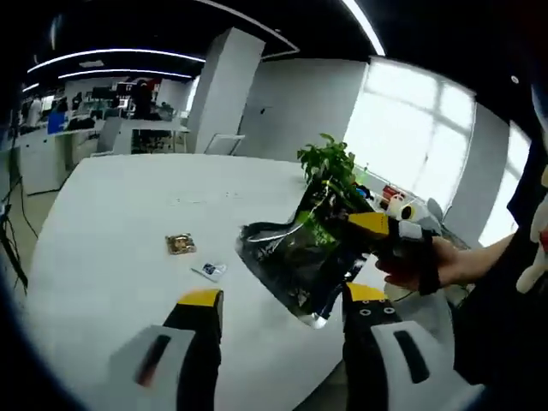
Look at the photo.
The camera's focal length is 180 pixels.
Relative to the camera, the black-and-green foil pouch @ (300,261) sits at a depth of 15.5 cm.
Seen from the camera, of pixel (199,287) and the small white sachet @ (210,271) the further one is the small white sachet @ (210,271).
Comparing pixel (427,198) and the small gold sachet @ (180,244), the more distant object is pixel (427,198).
In camera coordinates, pixel (163,300) has a depth of 22.9 cm.
The distance from the small gold sachet @ (180,244) to the small white sachet @ (210,271) is 10.0 cm.
Comparing pixel (323,139) with pixel (418,296), the object at greater depth is pixel (323,139).
Straight-line distance, the black-and-green foil pouch @ (300,261) to pixel (323,139): 276.7 cm.
The depth of pixel (208,88) is 223.1 cm.
